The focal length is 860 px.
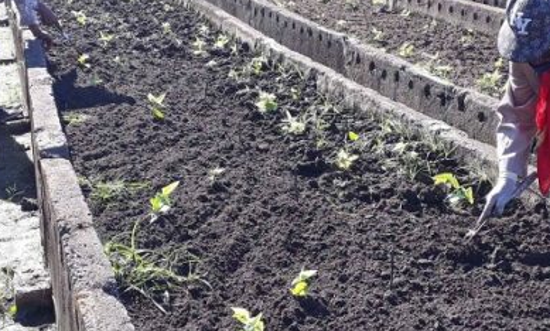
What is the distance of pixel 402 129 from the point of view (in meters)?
4.56

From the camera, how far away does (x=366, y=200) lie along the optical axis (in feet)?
12.9

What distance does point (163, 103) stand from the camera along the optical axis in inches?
221

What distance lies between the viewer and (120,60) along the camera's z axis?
6.90 m

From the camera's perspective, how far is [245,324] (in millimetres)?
2705

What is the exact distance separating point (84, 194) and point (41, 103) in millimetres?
1391

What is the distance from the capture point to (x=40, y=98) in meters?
5.38

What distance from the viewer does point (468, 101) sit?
5.00 m

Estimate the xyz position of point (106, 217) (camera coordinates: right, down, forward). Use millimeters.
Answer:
(-737, 225, 3809)

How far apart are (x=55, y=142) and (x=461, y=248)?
2236 millimetres

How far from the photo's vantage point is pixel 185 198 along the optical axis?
158 inches

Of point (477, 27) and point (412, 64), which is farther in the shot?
point (477, 27)

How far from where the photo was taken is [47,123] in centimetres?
482

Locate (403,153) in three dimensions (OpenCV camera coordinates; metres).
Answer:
(0.64, -0.06, 4.25)

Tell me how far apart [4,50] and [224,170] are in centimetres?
636

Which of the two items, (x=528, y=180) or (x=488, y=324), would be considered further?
(x=528, y=180)

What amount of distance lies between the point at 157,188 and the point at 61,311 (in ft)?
2.86

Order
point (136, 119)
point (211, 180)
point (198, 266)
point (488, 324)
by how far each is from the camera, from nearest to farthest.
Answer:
1. point (488, 324)
2. point (198, 266)
3. point (211, 180)
4. point (136, 119)

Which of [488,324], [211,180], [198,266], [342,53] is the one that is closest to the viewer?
[488,324]

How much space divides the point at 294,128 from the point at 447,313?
208cm

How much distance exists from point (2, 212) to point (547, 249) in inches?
125

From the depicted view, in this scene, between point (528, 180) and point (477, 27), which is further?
point (477, 27)

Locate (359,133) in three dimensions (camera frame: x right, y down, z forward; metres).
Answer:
(0.47, -0.18, 4.74)
